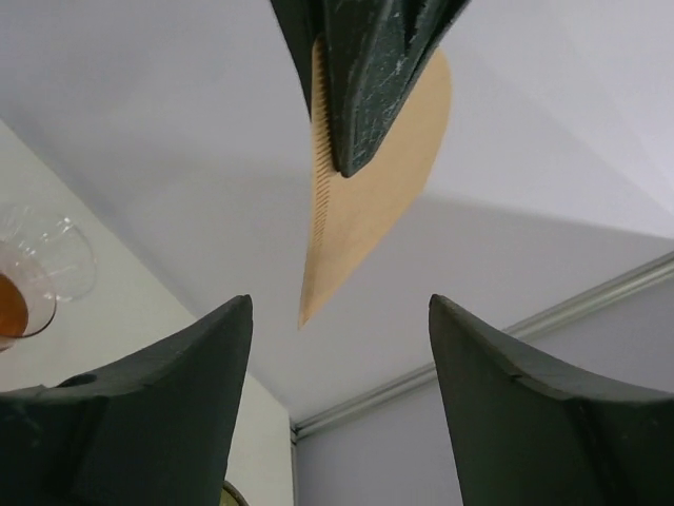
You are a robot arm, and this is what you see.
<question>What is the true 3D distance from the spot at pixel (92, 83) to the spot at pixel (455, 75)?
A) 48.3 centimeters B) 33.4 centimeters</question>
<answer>A</answer>
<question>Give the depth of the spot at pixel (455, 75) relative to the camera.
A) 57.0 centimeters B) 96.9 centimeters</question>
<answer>A</answer>
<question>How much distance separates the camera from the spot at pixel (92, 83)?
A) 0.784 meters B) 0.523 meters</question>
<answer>B</answer>
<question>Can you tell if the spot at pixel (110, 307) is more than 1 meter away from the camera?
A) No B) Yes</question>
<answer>A</answer>
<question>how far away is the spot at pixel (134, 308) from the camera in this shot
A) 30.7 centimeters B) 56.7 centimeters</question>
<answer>B</answer>
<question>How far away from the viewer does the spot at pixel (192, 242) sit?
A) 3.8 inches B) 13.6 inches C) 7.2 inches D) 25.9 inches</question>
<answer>D</answer>
